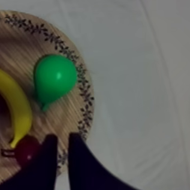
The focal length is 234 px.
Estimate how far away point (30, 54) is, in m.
0.381
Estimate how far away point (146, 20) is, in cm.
48.4
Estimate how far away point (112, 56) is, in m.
0.445
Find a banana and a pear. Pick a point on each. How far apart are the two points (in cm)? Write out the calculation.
Banana: at (11, 99), depth ≈ 33.9 cm
Pear: at (55, 77), depth ≈ 34.2 cm
Offset in the image plane ≈ 7.4 cm
Depth offset = 34.2 - 33.9 = 0.3 cm
Distance = √(offset in the image plane² + depth offset²) = √(7.4² + 0.3²) = 7.4 cm
